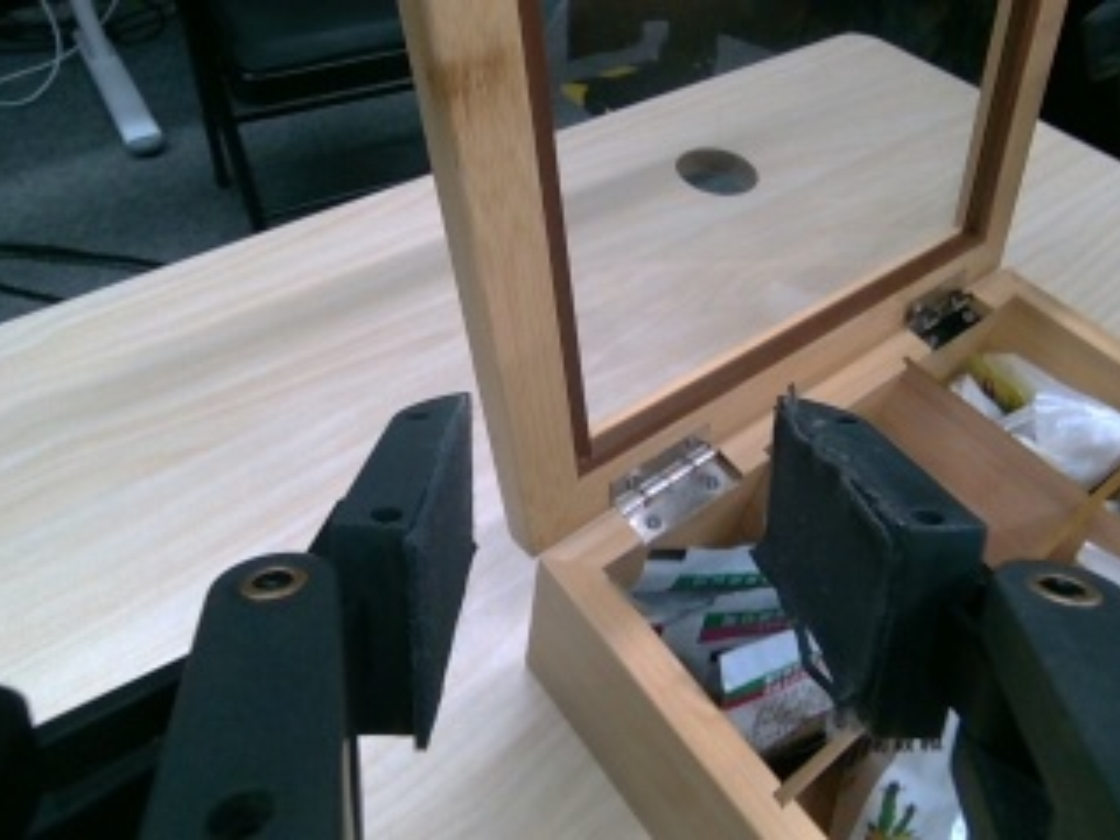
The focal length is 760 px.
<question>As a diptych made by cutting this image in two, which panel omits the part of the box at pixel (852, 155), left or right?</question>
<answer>left</answer>
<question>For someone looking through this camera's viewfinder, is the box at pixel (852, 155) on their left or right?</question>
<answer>right</answer>
